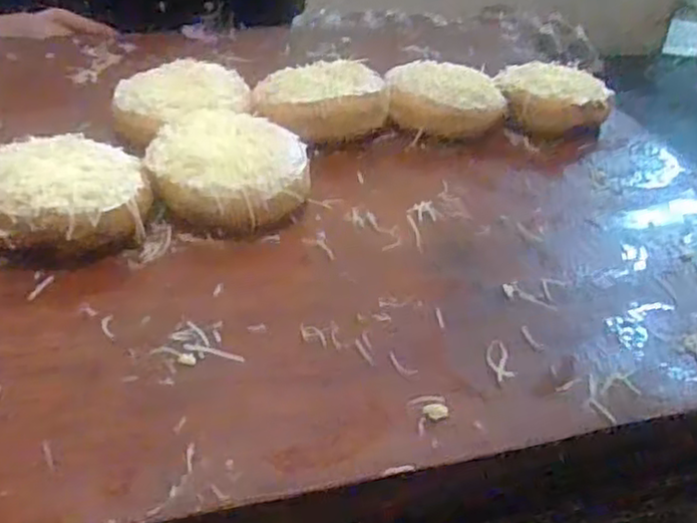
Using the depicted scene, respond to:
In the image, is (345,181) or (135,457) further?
(345,181)

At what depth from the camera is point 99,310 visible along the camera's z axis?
0.371m

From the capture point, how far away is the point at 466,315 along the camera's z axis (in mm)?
391

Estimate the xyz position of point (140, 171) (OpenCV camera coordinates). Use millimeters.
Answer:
(-122, -53, 434)

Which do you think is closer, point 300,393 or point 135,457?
point 135,457

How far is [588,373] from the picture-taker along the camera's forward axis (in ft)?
1.164

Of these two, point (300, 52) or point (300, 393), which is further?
point (300, 52)

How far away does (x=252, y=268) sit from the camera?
409 mm

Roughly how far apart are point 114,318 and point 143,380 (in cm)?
4.8

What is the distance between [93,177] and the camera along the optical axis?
0.410 meters

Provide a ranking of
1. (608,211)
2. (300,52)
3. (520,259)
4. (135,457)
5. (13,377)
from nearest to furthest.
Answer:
(135,457) < (13,377) < (520,259) < (608,211) < (300,52)

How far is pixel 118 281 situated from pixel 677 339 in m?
0.294

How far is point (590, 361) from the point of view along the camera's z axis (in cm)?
36.3

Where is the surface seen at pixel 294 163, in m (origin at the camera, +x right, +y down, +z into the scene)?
(-0.033, -0.060, 0.449)

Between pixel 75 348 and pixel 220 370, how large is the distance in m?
0.070

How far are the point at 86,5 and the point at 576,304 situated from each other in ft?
3.104

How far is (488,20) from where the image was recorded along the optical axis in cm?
214.4

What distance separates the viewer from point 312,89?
534mm

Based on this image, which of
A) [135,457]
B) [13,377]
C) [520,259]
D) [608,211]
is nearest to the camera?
[135,457]

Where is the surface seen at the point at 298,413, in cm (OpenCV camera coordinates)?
(-2.2, 6.7, 32.5)

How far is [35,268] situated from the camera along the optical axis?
0.396 meters

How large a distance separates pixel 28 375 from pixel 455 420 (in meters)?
0.191

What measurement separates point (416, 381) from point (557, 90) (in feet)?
1.107
